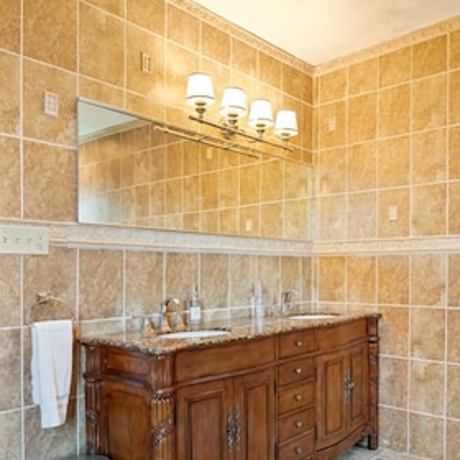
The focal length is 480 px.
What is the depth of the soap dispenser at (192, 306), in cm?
260.8
